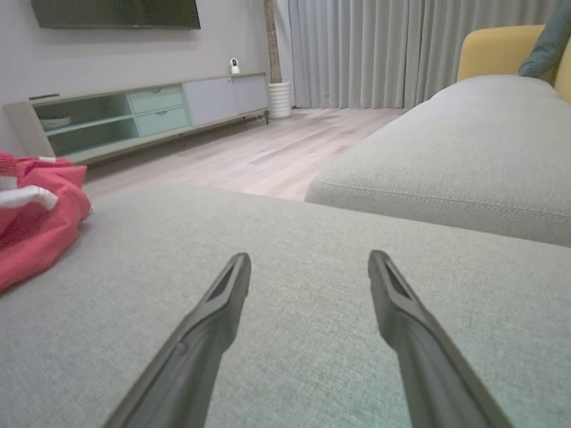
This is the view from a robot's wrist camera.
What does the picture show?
A living room seen from a gripper over a grey upholstered surface, with a red and white cloth, a sofa, a low TV cabinet, a wall-mounted screen and grey curtains.

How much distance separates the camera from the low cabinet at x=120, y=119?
207 cm.

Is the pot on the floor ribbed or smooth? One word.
Ribbed

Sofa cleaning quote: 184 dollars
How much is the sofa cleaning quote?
The sofa cleaning quote is 184 dollars.

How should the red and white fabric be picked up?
Pinch a loose fold gently

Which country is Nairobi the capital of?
Kenya

